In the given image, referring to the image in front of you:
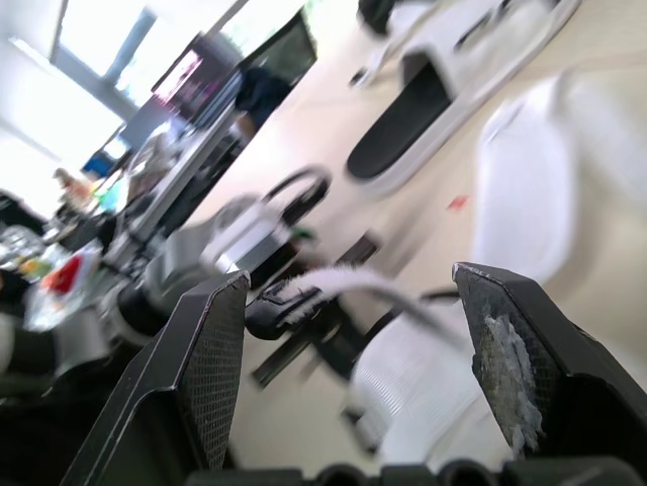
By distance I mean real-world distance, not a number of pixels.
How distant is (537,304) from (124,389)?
7.3cm

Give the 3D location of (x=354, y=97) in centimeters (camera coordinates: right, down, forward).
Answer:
(4.4, -20.6, 55.2)

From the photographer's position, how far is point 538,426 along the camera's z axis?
66 millimetres

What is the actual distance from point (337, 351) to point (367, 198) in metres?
0.186

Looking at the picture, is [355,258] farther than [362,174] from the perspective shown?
No

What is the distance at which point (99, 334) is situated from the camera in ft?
1.121

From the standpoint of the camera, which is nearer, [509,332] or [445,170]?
[509,332]

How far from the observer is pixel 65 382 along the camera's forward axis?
31.9 cm

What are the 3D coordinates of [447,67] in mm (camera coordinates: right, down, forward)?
(102, -145, 320)

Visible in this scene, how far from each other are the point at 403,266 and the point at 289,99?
1.906ft

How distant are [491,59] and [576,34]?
0.065 meters

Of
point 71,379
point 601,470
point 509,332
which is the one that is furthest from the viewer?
point 71,379

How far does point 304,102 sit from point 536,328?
68.7 cm

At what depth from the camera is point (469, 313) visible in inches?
3.74

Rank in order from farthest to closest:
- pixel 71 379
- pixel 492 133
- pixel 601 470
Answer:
pixel 71 379, pixel 492 133, pixel 601 470

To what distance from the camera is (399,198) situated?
1.141 feet

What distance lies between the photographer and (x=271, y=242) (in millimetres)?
212

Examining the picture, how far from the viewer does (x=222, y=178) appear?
30.64 inches

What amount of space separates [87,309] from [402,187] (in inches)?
12.24

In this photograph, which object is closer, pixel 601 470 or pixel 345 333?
pixel 601 470

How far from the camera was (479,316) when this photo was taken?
0.088 metres

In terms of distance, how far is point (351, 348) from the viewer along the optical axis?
0.236m

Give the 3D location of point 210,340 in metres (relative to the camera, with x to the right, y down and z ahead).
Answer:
(-0.021, 0.018, 0.075)
